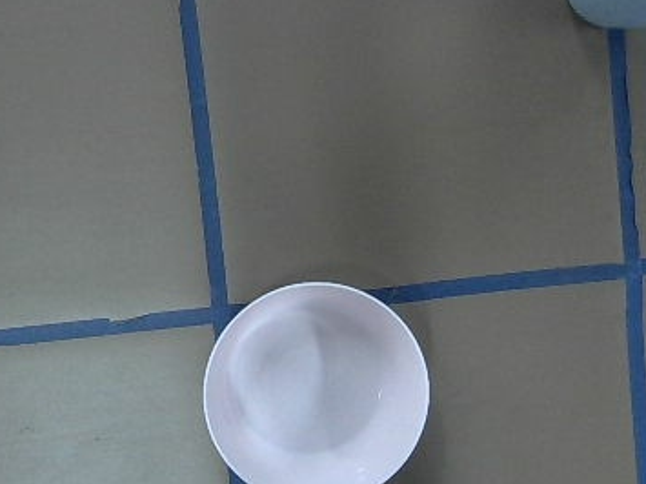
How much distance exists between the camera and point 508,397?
0.494 meters

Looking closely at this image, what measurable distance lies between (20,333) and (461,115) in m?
0.277

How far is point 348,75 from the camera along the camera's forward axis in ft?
1.580

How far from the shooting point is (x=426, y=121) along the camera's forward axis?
48.7 centimetres

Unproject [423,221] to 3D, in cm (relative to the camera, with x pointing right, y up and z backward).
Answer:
(5.6, 1.2, -48.7)

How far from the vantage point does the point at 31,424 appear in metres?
0.462

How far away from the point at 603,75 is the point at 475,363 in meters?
0.177

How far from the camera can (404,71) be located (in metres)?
0.485

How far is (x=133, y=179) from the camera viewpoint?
46.8 cm

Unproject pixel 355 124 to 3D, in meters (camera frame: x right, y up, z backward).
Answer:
(0.018, 0.066, -0.482)

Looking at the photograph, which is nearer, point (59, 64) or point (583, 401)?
point (59, 64)

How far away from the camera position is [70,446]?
465 millimetres

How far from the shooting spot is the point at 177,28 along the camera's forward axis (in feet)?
1.543

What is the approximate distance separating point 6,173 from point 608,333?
35.4 centimetres

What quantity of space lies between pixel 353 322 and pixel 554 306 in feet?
0.389

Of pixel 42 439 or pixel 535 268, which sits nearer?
pixel 42 439

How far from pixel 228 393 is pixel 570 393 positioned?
19.7 centimetres

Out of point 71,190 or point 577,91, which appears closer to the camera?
point 71,190

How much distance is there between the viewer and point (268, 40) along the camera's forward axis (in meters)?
0.476

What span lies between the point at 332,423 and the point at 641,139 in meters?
0.238

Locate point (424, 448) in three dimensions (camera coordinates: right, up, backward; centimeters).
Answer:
(5.9, -11.9, -48.9)
